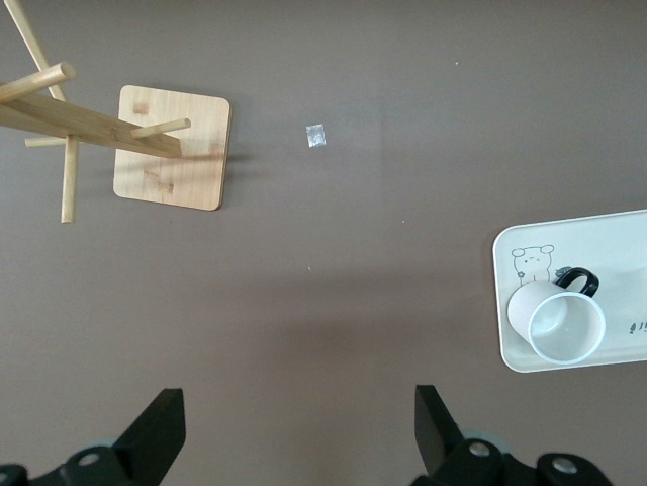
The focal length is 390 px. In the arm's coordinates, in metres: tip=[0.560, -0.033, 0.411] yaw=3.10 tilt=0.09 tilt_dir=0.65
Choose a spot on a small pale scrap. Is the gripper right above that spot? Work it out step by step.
Small pale scrap: at (315, 132)
Where the gripper would land: (340, 248)
Offset right in the picture ≈ -0.032 m
Offset up in the picture ≈ 0.166 m
Picture right, in the arm's axes = (cos(yaw), sin(yaw)) = (cos(3.10), sin(3.10)) = (-0.999, 0.042)
Picture up, in the arm's axes = (-sin(yaw), cos(yaw)) = (-0.042, -0.999)
Move = offset right · picture right + offset up · picture up = -0.032 · (-0.999, 0.042) + 0.166 · (-0.042, -0.999) = (0.025, -0.167) m
Target = tip + move = (0.560, -0.033) + (0.025, -0.167) = (0.585, -0.200) m
Length of the move = √(0.025² + (-0.167)²) = 0.169 m
Lined up (within 0.02 m)? 0.169 ≥ 0.02, so no
